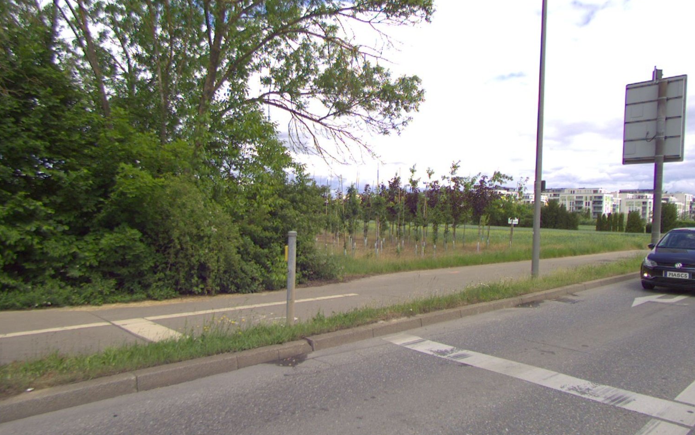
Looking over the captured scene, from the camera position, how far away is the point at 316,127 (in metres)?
16.9

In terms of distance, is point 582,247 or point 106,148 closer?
point 106,148

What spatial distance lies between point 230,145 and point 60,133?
13.4 ft

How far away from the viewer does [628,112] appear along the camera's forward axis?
21.0 meters

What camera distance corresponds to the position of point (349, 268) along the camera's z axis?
15637 millimetres

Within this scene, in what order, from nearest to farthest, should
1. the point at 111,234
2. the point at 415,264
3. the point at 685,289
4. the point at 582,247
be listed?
the point at 111,234, the point at 685,289, the point at 415,264, the point at 582,247

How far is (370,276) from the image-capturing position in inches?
581

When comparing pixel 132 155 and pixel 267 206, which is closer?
pixel 132 155

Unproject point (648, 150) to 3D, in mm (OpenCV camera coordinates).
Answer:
(13095, -2813, 20618)

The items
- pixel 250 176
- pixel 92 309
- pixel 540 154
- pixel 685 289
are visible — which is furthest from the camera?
pixel 250 176

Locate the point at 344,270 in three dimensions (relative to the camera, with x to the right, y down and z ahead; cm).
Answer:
(-9, 168, 1528)

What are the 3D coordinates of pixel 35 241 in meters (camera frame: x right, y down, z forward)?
(-5.53, 0.41, 7.90)

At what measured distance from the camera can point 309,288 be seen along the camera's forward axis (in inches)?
452

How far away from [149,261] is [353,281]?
6.04 m

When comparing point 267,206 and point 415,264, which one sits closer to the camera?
point 267,206

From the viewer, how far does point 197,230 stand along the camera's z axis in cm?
953

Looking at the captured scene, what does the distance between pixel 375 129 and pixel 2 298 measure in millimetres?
10434

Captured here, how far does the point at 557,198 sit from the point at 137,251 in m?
82.2

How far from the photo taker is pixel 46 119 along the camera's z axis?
346 inches

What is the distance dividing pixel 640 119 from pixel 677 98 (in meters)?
1.49

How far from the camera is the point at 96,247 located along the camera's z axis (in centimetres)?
886

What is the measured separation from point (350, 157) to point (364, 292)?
5.93 m

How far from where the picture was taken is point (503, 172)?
3310cm
